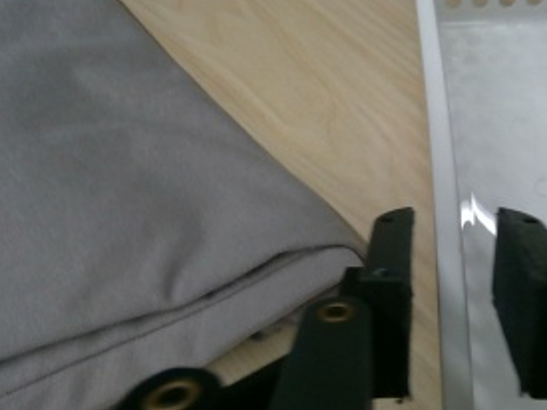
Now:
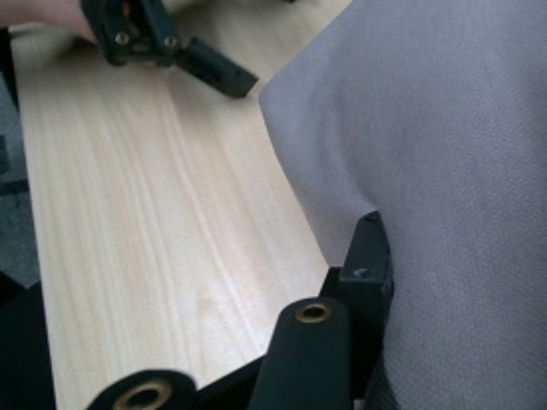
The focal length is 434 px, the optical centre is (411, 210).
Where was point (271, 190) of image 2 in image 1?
out of view
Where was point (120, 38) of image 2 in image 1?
moved
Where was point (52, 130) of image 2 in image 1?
out of view
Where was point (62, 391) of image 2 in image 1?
out of view
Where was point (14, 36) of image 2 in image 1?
out of view
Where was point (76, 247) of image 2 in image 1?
out of view
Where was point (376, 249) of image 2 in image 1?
on the gripper
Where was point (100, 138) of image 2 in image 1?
out of view
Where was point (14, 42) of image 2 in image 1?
out of view
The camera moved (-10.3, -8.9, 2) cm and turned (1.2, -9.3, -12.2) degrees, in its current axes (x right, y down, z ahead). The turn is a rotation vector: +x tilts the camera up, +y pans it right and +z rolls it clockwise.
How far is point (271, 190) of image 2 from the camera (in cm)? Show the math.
In image 1: out of view, so can't triangulate
Estimated depth: about 23.5 cm
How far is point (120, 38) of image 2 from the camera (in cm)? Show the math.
In image 1: it moved, so can't triangulate
Estimated depth: about 21.3 cm
